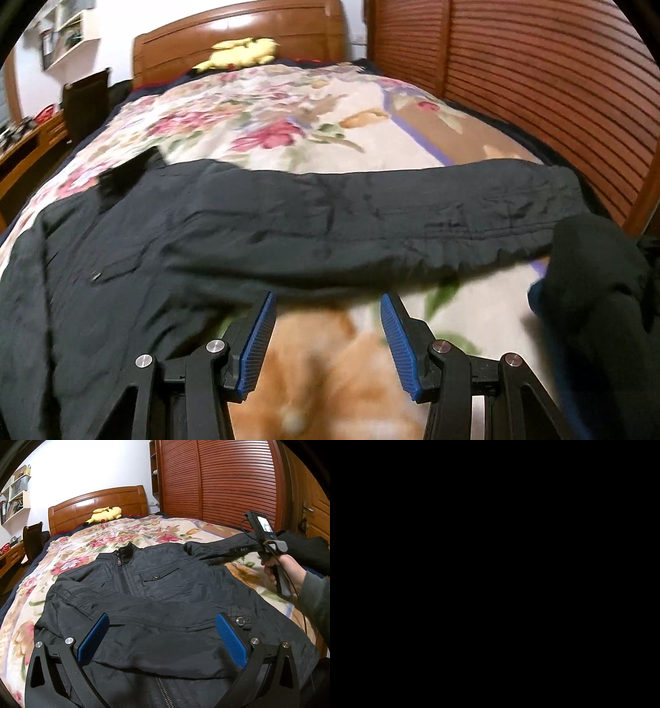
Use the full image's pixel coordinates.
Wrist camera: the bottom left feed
Tell me how far it is between the yellow plush toy near (105, 515) and the slatted wooden wardrobe near (226, 481). In cm, please. Answer in JSON.
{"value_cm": 126.7}
Which is the closer of the two, the yellow plush toy near (105, 515) or the slatted wooden wardrobe near (226, 481)? Answer in JSON.
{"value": "slatted wooden wardrobe"}
Report the depth value at the black zip jacket near (157, 597). In cm, please. Answer in JSON.
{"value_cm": 27.5}
Compare the wooden headboard near (99, 504) with the surface at (180, 584): which one is closer to the camera? Answer in JSON.
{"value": "surface at (180, 584)"}
